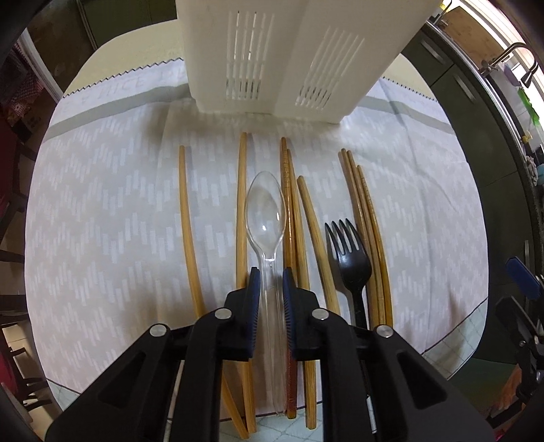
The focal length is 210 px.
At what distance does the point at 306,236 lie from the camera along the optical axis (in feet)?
0.484

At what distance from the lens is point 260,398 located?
0.384 ft

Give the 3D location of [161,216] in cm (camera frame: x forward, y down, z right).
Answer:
(13.3, -0.5, -7.7)

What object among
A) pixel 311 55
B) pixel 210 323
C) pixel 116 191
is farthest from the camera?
pixel 116 191

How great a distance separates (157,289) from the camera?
123 mm

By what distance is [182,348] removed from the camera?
6.5 centimetres

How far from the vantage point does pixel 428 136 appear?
0.664ft

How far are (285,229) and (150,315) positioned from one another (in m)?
0.114

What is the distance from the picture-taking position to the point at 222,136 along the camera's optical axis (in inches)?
5.99

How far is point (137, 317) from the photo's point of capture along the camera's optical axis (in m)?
0.115

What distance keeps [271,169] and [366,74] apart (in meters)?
0.102

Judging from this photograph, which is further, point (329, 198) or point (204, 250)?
point (329, 198)

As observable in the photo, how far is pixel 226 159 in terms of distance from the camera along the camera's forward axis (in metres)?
0.149

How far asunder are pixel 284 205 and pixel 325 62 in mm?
104

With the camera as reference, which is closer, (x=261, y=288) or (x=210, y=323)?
(x=210, y=323)

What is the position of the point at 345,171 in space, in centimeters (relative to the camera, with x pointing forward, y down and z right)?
(16.4, -4.3, 6.3)

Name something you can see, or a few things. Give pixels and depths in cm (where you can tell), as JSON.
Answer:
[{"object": "clear plastic spoon", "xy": [264, 218]}, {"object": "white slotted utensil holder", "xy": [272, 54], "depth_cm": 9.7}, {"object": "black plastic fork", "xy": [352, 260], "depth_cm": 14.1}]

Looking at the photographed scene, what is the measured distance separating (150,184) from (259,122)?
10.0 centimetres
